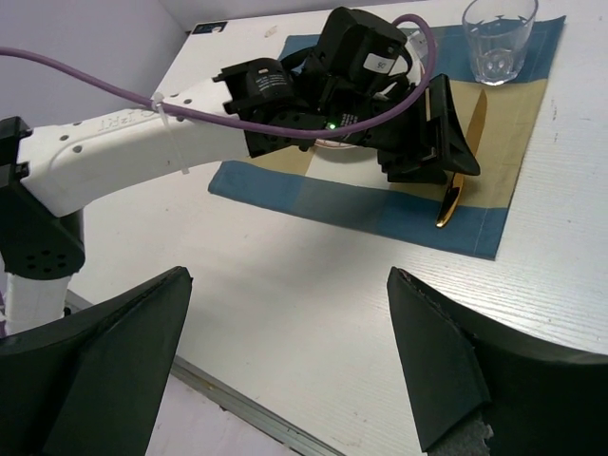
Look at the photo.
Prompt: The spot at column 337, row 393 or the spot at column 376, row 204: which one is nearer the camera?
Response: the spot at column 337, row 393

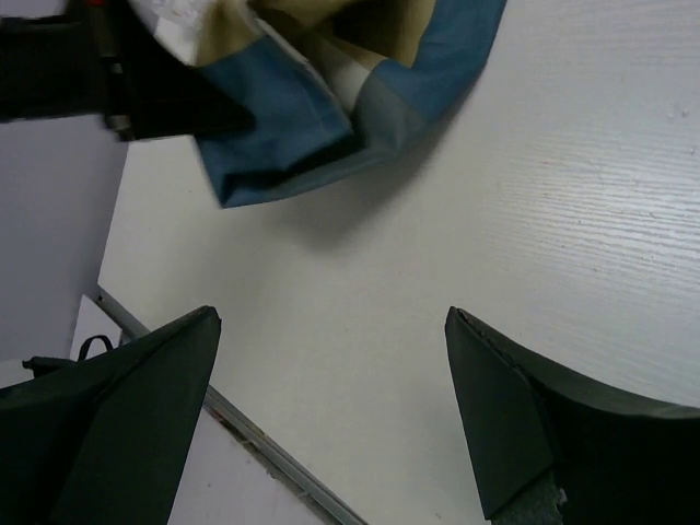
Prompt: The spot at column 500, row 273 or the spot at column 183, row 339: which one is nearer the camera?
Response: the spot at column 183, row 339

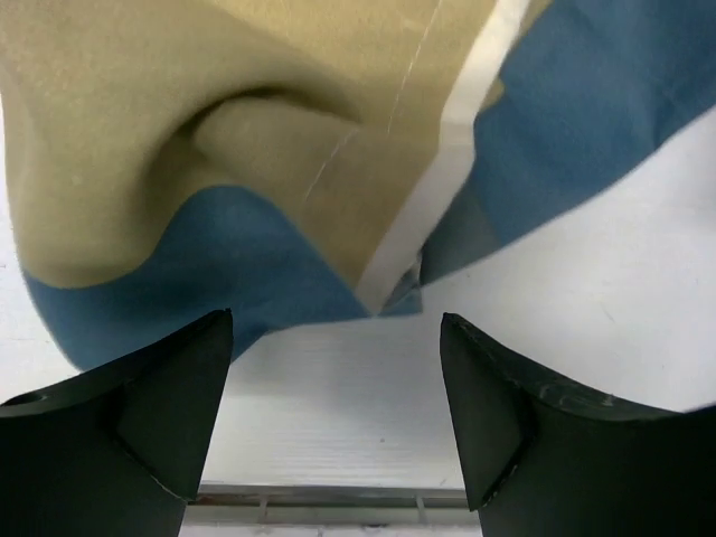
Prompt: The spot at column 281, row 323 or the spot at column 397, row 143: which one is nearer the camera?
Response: the spot at column 397, row 143

